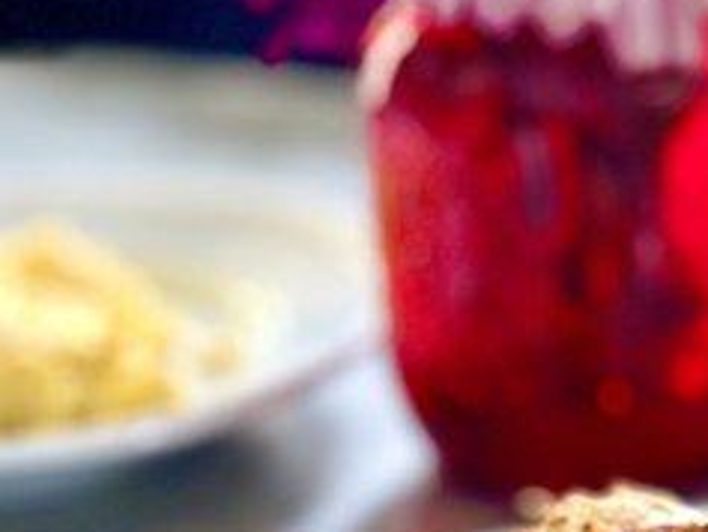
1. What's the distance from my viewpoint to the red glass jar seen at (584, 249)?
30.9 inches
